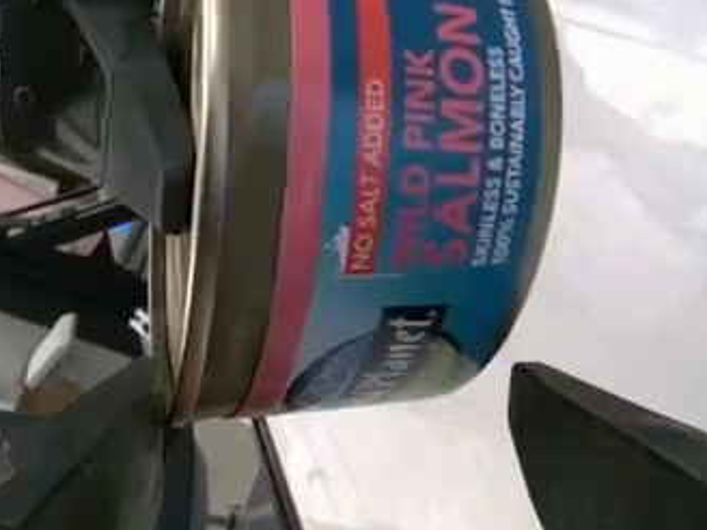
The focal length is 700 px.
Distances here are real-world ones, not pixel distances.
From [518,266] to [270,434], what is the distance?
482 millimetres

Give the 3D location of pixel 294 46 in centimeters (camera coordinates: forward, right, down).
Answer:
(9.3, -0.8, -2.9)

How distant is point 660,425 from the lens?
0.09m

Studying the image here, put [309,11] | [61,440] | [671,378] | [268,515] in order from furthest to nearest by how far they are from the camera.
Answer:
[268,515]
[671,378]
[309,11]
[61,440]

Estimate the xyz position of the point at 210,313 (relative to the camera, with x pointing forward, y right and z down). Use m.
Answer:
(0.101, -0.021, 0.007)

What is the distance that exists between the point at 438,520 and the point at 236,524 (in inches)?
8.95

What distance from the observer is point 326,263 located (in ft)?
0.33

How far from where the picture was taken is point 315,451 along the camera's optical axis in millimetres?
508

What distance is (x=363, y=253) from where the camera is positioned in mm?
102

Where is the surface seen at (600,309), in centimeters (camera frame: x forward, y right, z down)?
(36.2, 12.2, 2.2)

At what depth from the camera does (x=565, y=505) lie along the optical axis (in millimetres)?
93

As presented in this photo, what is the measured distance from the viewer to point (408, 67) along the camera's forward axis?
0.10m

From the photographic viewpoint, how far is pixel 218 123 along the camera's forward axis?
91 mm

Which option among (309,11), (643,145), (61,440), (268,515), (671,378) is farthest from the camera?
(268,515)

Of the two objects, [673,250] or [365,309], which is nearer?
[365,309]

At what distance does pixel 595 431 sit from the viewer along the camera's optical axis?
0.09 m

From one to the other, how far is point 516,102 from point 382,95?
2.1cm

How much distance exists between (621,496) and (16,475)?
0.07 m

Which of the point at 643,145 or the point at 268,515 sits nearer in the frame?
the point at 643,145

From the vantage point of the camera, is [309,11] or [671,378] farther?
[671,378]

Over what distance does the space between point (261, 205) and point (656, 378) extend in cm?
28.0

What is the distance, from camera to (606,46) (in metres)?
0.42

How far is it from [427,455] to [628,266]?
156 millimetres
